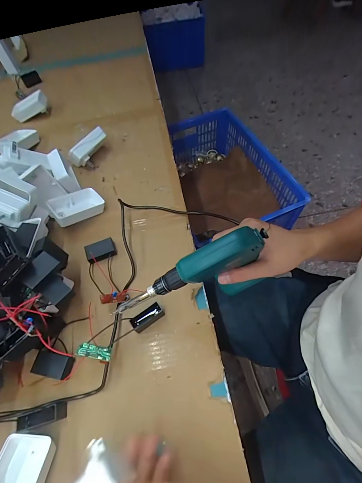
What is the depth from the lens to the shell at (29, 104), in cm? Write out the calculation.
Edges: (13, 118), (46, 97)
Physical size across the view ≈ 9.9 cm
Size in the image = √((46 − 13)² + (118 − 97)²) = 39 px
Focal length ≈ 250 px
Depth = focal length × physical size / size in the image = 250 × 9.9 / 39 = 63.5 cm
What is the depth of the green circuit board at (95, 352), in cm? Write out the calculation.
Edges: (77, 348), (111, 355)
Physical size across the view ≈ 4.4 cm
Size in the image = √((111 − 77)² + (355 − 348)²) = 35 px
Depth = focal length × physical size / size in the image = 250 × 4.4 / 35 = 31.4 cm
